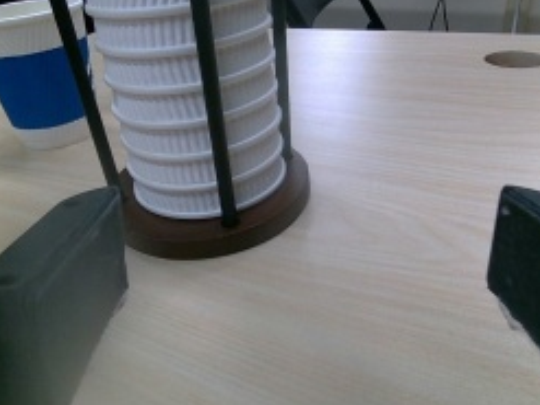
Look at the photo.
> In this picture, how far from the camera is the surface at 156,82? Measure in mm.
184 mm
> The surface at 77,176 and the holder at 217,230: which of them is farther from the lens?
the surface at 77,176
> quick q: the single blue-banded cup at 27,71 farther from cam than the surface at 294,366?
yes
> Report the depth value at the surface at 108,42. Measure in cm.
18.6 cm
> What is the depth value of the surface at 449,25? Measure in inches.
59.6 in
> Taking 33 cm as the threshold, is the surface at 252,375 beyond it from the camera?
no
